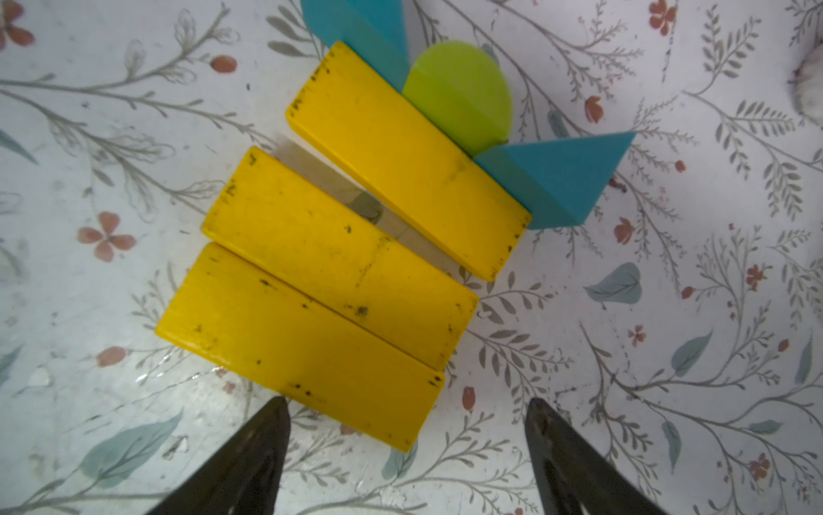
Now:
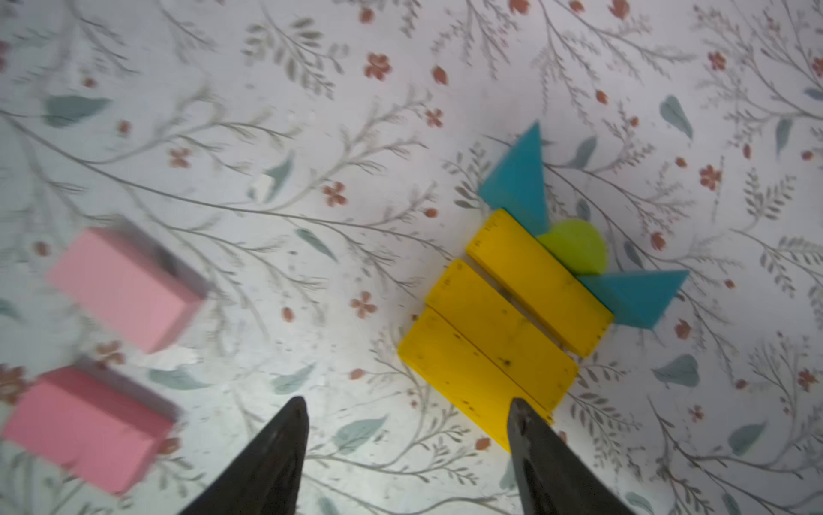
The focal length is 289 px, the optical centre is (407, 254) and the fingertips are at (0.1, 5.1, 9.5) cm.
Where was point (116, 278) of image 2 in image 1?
out of view
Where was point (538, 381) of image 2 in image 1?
[416, 329]
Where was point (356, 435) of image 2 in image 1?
[128, 453]
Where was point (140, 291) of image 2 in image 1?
out of view
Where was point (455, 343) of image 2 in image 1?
[264, 294]
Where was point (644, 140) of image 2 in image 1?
out of view
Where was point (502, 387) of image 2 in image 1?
[360, 350]
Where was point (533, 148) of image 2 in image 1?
out of view
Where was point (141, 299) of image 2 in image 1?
out of view
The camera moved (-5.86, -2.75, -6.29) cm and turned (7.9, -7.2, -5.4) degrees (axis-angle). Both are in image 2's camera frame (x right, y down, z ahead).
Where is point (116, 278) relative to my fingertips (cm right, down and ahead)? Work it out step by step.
In image 1: out of view, so can't triangulate
Depth by eye ≈ 14.1 cm
Right of the camera = (x - centre x) × depth / focal length = (116 - 407) × 14.1 / 289 = -14.2 cm
Down from the camera = (y - centre y) × depth / focal length = (278 - 254) × 14.1 / 289 = 1.2 cm
From the fingertips = (right, down, depth) - fingertips = (-14.2, 1.2, 14.1) - (0.1, 5.1, 9.5) = (-14.3, -3.9, 4.6) cm
Between the fingers? no
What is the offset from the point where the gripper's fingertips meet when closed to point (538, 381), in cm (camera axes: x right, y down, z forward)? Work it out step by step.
In image 1: (416, 329)
Lens distortion: small
Corrected for the turn = (416, 329) rotated by (-7.9, 7.2, 5.4) degrees = (444, 377)
Disparity in x = 444 - 538 = -94 px
Pixels from centre = 444 - 407 = 37 px
Depth = (focal length × move right - pixels from centre × move ahead) / disparity = (289 × (-5.86) - 37 × (-6.29)) / (-94) = (-1693.54 - (-232.73)) / (-94) = -1460.81 / (-94) = 15.5 cm
Right of the camera ≈ 7.0 cm
Down from the camera ≈ 6.4 cm
From the fingertips = (right, down, depth) - fingertips = (7.0, 6.4, 15.5) - (0.1, 5.1, 9.5) = (6.9, 1.3, 6.0) cm
Between the fingers? no
